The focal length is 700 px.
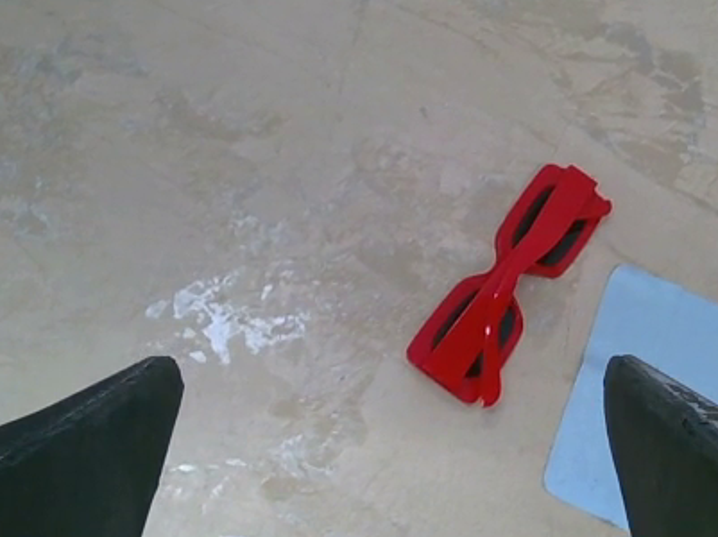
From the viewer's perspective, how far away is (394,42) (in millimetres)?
425

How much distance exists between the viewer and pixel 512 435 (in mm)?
348

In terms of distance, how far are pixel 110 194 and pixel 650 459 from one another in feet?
1.08

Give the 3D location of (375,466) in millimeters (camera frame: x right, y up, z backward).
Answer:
(8, -96, -340)

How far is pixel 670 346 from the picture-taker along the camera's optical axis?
36.8cm

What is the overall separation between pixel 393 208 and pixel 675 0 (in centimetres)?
25.5

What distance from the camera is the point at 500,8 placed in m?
0.44

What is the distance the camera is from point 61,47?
1.348 ft

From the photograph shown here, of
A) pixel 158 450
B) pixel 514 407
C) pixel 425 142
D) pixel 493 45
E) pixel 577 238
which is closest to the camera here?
pixel 158 450

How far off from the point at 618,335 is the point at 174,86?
28.5cm

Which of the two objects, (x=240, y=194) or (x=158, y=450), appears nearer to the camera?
(x=158, y=450)

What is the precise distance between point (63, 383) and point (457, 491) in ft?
0.64

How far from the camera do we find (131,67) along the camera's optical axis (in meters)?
0.41

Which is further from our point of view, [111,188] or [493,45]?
[493,45]

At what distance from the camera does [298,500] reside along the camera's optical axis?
333mm

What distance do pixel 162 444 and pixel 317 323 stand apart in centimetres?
22.2

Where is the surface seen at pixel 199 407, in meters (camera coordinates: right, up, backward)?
(-0.076, -0.067, -0.346)

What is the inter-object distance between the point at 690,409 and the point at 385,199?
293 millimetres

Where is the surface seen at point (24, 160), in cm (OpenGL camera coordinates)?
(-17.7, 5.8, -38.6)

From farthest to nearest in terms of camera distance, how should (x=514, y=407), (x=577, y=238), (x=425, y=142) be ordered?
(x=425, y=142) > (x=577, y=238) > (x=514, y=407)

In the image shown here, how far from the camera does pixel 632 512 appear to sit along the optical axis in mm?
124

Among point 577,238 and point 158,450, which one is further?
point 577,238

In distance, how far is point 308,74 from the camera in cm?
41.4
